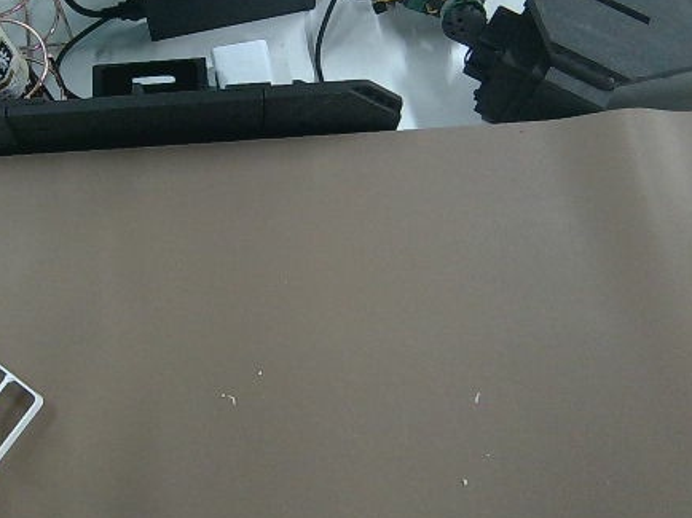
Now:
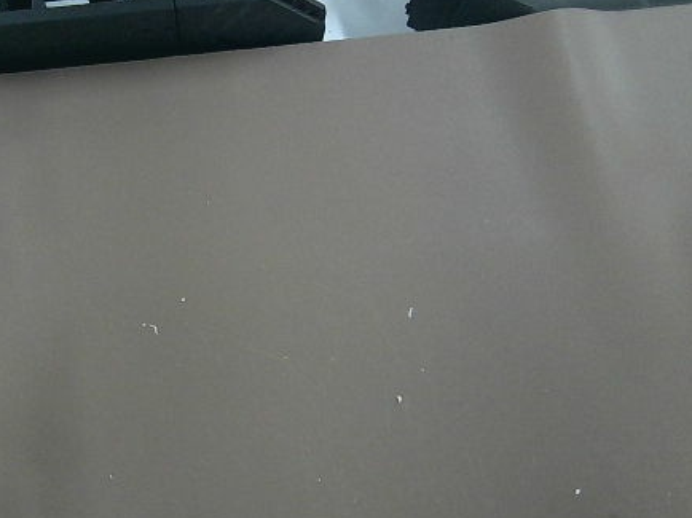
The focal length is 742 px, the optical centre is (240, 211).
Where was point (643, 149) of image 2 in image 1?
out of view
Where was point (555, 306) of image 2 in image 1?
[619, 399]
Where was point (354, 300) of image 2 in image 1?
[423, 382]
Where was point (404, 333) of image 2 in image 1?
[470, 417]
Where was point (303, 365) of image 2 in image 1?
[373, 443]
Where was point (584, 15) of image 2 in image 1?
[651, 115]
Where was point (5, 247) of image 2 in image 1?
[96, 314]
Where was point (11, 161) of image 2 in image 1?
[105, 233]
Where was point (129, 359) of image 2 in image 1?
[209, 427]
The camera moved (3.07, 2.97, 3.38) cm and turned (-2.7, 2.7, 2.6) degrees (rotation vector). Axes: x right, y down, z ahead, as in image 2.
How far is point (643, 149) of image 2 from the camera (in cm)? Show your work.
In image 1: out of view, so can't triangulate
Estimated depth: about 51.4 cm
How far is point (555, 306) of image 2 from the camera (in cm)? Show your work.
In image 1: (619, 399)
Lens distortion: small
With the camera's turn undone = (619, 399) rotated by (2.7, -2.7, -2.6) degrees = (579, 342)
Shift in y = 342 - 306 = 36 px
Pixels from centre = 342 - 211 = 131 px
Depth = (focal length * move down - pixels from centre * move ahead) / shift = (742 * 2.97 - 131 * 3.38) / 36 = (2203.74 - 442.78) / 36 = 1760.96 / 36 = 48.9 cm
